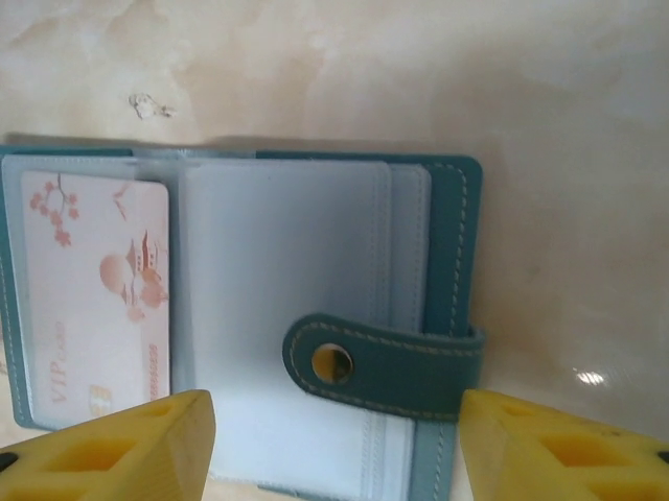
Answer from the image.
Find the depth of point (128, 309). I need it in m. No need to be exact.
0.13 m.
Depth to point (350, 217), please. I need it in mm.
104 mm.
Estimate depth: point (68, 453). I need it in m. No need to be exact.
0.07 m.
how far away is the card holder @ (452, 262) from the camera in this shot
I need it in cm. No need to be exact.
10 cm.
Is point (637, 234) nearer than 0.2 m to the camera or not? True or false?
True.
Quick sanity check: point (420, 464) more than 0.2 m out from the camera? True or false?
False.
